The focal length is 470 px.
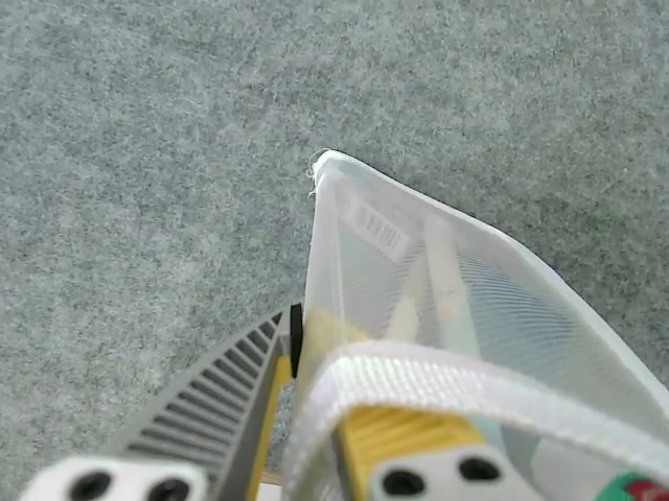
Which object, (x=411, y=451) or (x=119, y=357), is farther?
(x=119, y=357)

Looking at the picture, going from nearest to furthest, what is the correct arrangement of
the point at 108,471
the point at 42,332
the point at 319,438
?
the point at 108,471
the point at 319,438
the point at 42,332

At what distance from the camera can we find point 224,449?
0.081 meters

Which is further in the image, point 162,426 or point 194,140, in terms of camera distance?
point 194,140

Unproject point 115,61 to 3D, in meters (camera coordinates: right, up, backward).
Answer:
(-0.112, 0.100, -0.257)

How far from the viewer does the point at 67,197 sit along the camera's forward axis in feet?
0.843

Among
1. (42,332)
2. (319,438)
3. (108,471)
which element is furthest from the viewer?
(42,332)

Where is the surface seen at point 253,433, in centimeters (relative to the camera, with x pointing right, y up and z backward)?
(-1.3, -3.6, -9.1)

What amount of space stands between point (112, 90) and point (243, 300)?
0.440 feet

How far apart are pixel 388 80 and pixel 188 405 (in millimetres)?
231

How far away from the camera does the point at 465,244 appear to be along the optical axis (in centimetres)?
25.6

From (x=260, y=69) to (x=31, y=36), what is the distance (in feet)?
0.399

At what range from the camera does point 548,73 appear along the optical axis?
283 millimetres

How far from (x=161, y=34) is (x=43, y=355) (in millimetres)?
186

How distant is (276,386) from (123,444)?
37 millimetres

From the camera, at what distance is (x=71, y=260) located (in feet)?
0.847

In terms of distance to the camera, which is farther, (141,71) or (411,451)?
(141,71)

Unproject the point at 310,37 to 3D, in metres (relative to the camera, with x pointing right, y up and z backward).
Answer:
(-0.007, 0.117, -0.267)

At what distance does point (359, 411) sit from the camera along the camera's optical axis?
3.55 inches

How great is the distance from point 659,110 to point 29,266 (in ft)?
1.236

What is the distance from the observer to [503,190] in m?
0.281

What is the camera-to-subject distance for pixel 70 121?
256 millimetres

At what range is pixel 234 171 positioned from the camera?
265 mm
